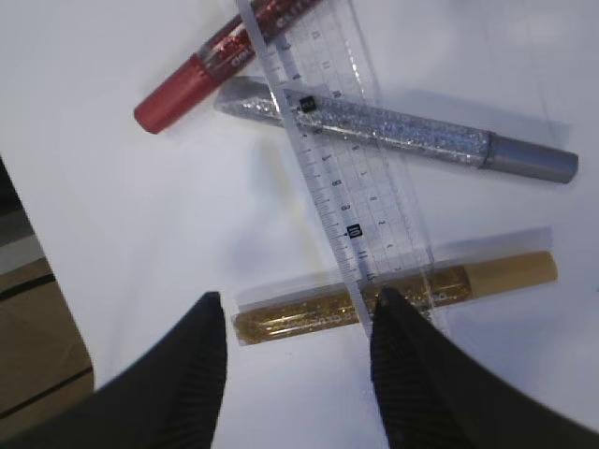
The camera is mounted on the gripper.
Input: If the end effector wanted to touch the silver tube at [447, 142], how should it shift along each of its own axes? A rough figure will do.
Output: Right 5 cm, up 3 cm and forward 6 cm.
